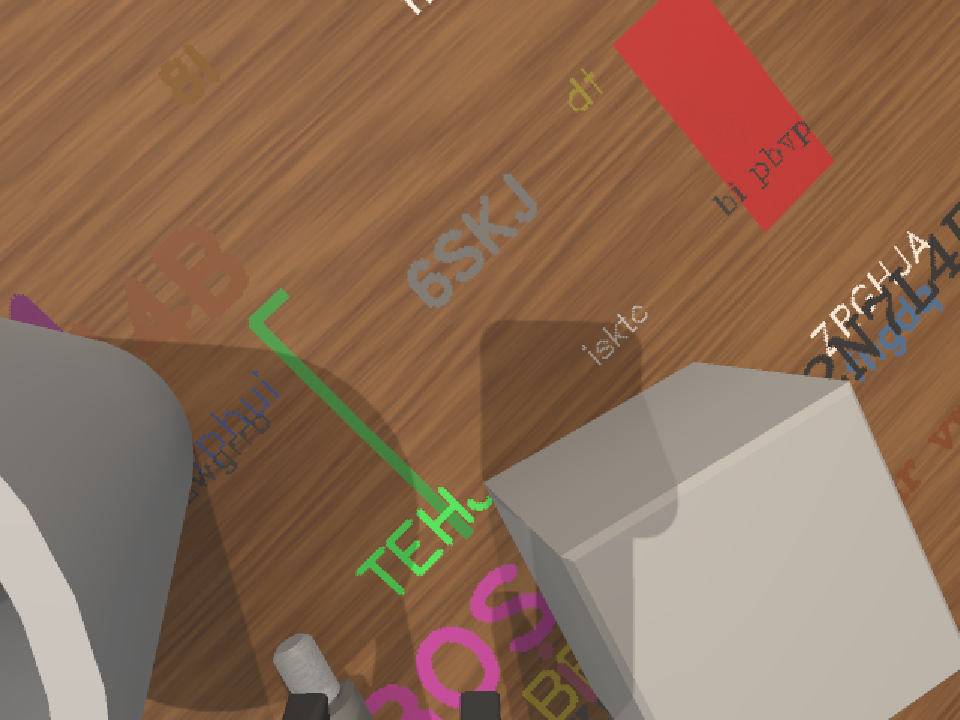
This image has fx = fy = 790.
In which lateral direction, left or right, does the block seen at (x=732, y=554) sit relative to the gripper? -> Right, that's it.
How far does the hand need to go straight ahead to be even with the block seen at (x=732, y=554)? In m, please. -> Roughly 0.017 metres ahead of the tips.
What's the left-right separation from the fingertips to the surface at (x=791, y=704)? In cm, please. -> Best guess: 5.9 centimetres right.
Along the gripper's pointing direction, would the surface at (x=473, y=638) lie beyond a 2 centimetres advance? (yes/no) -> Yes
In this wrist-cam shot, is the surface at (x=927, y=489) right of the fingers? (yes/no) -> Yes
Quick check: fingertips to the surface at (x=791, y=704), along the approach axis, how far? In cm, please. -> Close to 1.2 centimetres.
